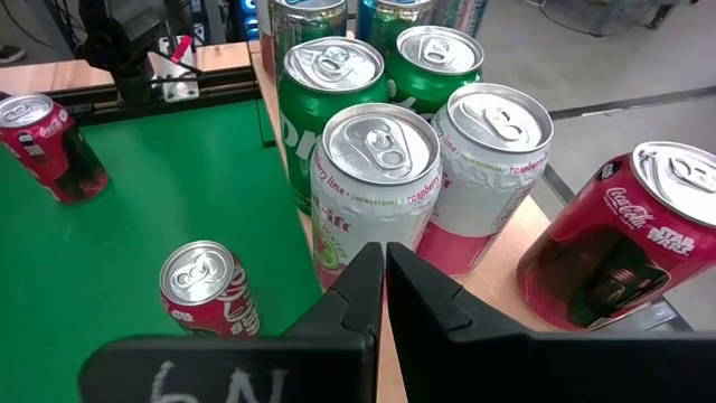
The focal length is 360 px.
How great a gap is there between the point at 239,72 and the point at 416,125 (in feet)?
1.73

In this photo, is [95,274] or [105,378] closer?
[105,378]

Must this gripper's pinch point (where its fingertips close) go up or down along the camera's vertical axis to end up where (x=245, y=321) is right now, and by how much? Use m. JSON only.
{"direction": "down", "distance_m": 0.089}

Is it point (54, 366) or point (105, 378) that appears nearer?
point (105, 378)

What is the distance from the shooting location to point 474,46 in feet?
0.76

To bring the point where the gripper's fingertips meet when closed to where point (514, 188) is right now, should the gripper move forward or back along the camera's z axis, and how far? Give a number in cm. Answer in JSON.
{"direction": "forward", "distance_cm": 7.3}

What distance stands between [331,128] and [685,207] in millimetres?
159

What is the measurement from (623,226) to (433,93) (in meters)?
0.12

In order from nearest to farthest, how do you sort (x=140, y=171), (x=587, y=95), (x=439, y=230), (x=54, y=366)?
1. (x=439, y=230)
2. (x=54, y=366)
3. (x=140, y=171)
4. (x=587, y=95)

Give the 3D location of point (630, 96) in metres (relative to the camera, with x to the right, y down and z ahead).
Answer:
(1.643, -0.605, 2.158)

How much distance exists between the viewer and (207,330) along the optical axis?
0.28 meters

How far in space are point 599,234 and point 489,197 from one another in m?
0.06

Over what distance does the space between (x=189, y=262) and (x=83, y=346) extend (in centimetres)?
17.6

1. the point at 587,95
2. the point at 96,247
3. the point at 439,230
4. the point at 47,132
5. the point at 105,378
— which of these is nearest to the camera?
the point at 105,378

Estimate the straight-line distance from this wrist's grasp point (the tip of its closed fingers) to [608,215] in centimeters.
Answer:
13.1

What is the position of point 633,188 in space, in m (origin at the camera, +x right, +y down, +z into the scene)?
(0.128, -0.004, 0.166)

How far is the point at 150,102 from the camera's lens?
548 millimetres

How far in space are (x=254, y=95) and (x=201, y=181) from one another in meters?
0.19

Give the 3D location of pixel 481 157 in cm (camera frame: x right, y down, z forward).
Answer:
(6.1, -2.0, 17.6)

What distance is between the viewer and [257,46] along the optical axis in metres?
0.69

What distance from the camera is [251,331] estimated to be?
0.34 m

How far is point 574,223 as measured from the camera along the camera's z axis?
0.20 m

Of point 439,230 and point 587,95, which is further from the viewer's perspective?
point 587,95

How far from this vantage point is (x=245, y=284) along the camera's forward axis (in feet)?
0.97

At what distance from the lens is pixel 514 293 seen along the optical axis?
258mm

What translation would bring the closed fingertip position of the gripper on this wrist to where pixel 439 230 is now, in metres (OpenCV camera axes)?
(0.040, 0.001, 0.112)

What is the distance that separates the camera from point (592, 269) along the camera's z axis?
0.19m
